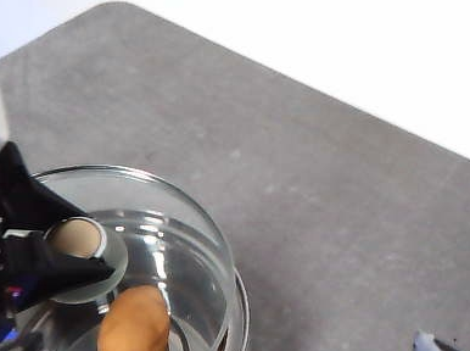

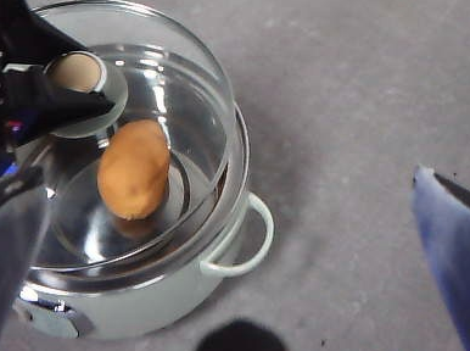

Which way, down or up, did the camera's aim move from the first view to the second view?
down

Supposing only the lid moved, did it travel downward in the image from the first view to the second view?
no

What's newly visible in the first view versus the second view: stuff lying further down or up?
up

